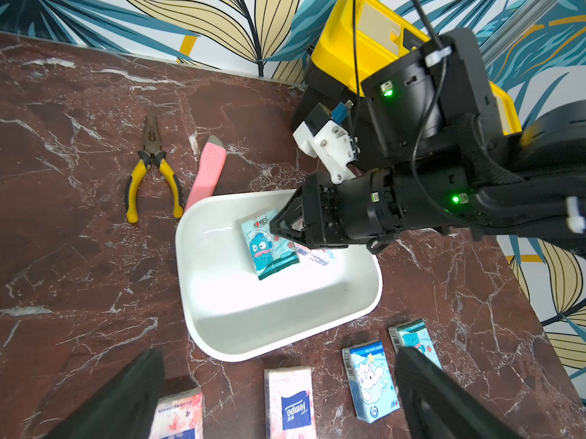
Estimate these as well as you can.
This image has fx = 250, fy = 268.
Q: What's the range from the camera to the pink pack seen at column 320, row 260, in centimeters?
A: Around 35.9 centimeters.
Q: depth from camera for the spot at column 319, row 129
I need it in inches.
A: Around 10.4 inches.
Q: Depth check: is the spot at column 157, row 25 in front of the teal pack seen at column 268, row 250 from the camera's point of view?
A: No.
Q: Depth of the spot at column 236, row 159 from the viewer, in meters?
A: Around 0.391 meters.
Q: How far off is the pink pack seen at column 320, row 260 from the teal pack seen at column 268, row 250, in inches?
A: Around 3.4 inches.
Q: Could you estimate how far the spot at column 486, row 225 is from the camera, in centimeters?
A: Around 16.5 centimeters.
